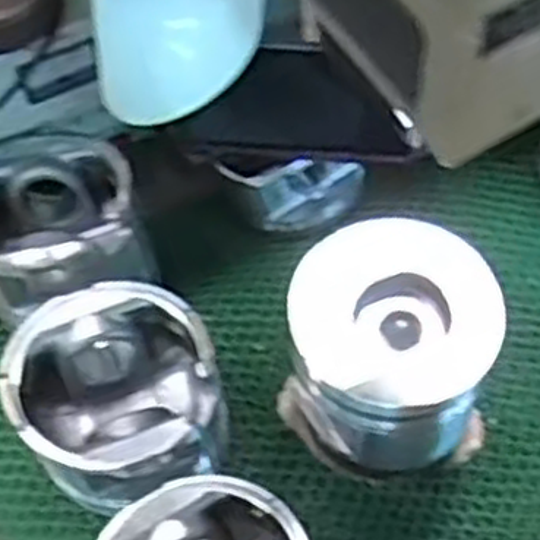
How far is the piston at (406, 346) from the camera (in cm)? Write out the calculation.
Edge pixels: (392, 217), (392, 474)
Real size: about 14.8 cm
Apparent size = 474 - 217 = 257 px
Focal length: about 1010 px
Distance = focal length * real size / apparent size = 1010 * 14.8 / 257 = 58.2 cm
